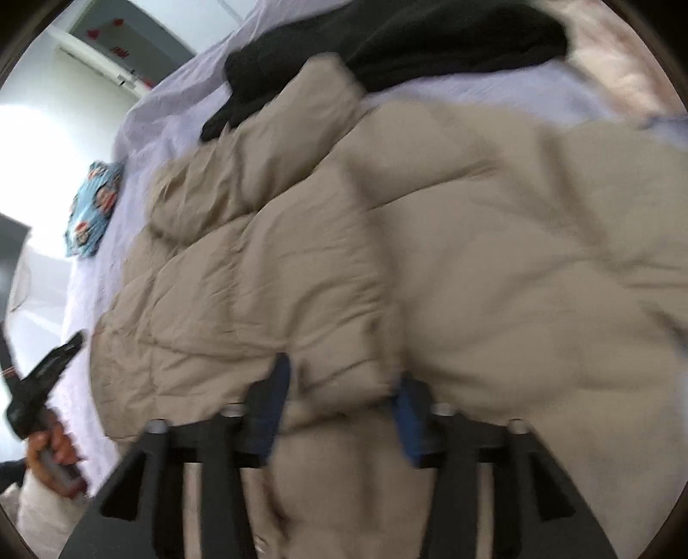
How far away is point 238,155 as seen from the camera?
0.164 metres

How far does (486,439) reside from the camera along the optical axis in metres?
0.063

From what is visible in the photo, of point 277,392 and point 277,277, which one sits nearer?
point 277,392

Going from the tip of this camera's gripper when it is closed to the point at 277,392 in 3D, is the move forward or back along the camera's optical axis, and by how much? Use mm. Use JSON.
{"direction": "back", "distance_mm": 39}

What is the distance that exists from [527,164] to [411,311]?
11.2cm

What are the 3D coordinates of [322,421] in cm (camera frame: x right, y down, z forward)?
(-0.8, 6.2, 11.4)

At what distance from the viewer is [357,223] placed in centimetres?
12.5

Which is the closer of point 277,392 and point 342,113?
point 277,392

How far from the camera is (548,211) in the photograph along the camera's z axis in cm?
10.0

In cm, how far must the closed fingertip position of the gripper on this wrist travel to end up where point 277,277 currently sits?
5.4

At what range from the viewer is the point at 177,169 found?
0.190 m

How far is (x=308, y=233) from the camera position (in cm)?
13.2

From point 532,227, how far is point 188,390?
211 millimetres

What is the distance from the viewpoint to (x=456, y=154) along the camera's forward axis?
127mm

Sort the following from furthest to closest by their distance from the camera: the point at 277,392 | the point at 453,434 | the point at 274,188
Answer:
the point at 274,188 → the point at 277,392 → the point at 453,434

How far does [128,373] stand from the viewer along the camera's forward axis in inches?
6.25

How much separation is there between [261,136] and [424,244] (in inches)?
5.32

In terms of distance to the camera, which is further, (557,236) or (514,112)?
(514,112)

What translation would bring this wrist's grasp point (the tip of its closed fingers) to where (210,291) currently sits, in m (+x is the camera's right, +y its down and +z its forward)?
(-0.079, -0.036, 0.017)

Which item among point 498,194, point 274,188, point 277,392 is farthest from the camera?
point 274,188

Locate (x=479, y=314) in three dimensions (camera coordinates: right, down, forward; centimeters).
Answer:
(6.4, 1.0, 10.8)

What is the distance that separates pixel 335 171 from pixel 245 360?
0.378 feet

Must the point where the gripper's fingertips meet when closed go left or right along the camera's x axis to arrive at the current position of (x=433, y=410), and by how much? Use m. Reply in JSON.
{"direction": "right", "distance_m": 0.031}

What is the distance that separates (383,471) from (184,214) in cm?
21.7

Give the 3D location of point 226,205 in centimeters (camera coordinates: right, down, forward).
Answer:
(-7.8, -6.0, 16.6)

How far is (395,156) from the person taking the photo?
5.56 inches
